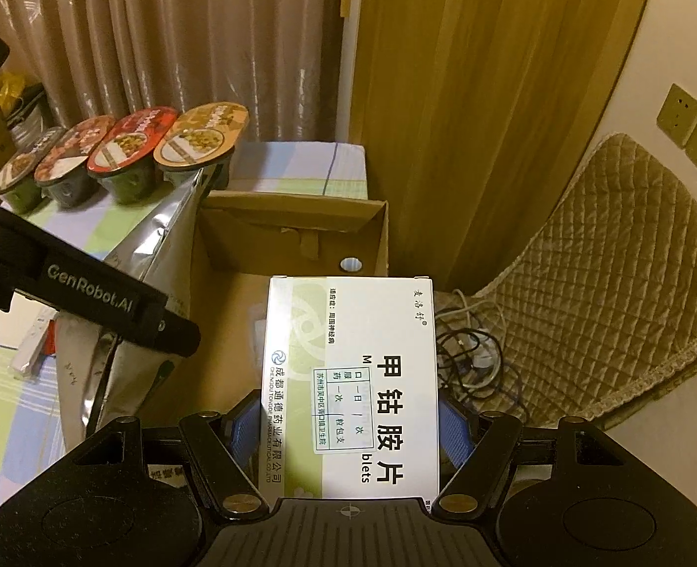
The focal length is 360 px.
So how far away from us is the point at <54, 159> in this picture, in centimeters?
48 cm
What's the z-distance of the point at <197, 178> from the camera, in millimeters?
180 mm
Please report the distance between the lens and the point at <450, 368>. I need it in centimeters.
71 cm
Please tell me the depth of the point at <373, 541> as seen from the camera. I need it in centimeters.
5 cm
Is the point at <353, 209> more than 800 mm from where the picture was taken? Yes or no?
no
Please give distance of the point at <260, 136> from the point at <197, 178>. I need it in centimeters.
152 cm
